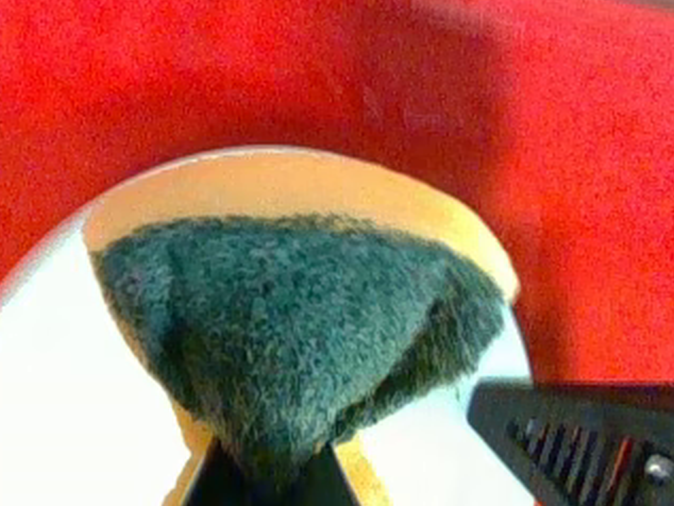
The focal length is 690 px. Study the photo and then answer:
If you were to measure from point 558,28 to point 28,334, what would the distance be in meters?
0.230

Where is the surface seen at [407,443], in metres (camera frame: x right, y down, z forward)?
(0.024, 0.067, 0.250)

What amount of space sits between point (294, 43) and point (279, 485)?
0.585 ft

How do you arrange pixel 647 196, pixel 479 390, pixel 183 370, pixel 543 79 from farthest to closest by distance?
pixel 647 196 → pixel 543 79 → pixel 479 390 → pixel 183 370

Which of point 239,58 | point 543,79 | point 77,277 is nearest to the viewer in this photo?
point 77,277

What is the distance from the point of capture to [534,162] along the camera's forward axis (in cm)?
27.8

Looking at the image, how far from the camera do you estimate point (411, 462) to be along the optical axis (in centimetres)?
25.0

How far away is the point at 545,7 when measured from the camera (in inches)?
10.90

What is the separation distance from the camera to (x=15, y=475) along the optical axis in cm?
18.5

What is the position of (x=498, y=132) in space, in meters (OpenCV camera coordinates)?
(0.061, -0.046, 0.270)

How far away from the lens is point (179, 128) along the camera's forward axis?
0.209 meters

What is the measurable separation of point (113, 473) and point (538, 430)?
5.25 inches

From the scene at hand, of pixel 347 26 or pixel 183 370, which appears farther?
pixel 347 26

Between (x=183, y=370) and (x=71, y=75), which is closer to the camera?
(x=183, y=370)

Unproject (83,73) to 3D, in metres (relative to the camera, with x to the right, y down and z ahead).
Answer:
(-0.074, -0.053, 0.195)

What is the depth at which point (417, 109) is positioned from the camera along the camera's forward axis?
0.252m

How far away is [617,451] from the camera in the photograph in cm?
21.1

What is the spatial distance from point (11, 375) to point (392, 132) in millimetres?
147

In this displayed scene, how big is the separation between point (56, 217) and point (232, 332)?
129mm

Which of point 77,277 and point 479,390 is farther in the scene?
point 479,390

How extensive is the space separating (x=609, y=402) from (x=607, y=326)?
0.090 m

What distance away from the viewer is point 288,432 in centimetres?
7.9

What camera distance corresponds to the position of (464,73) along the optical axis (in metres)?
0.262
